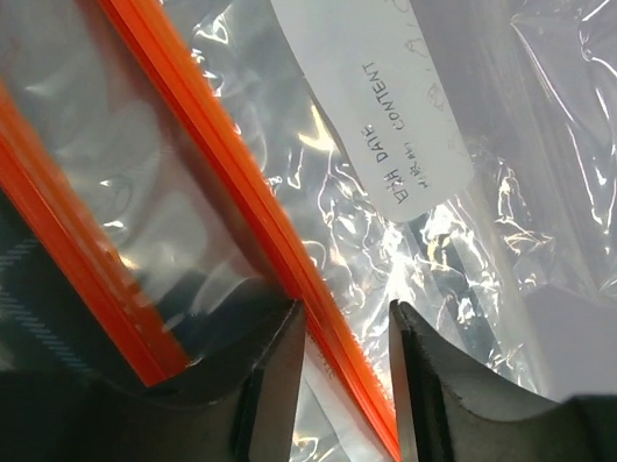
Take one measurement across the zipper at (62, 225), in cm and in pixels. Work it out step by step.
True size ≈ 1.2 cm
Opposite edges: (40, 240), (87, 209)
Apparent size = √((87 - 40)² + (240 - 209)²) = 56 px
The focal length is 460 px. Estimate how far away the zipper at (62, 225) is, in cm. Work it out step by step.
Depth = focal length × true size / apparent size = 460 × 1.2 / 56 = 9.9 cm
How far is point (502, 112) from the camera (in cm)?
18.1
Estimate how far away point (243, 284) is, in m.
0.13
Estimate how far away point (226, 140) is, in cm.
11.6
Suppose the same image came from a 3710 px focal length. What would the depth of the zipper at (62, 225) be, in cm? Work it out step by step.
Depth = focal length × true size / apparent size = 3710 × 1.2 / 56 = 79.5 cm
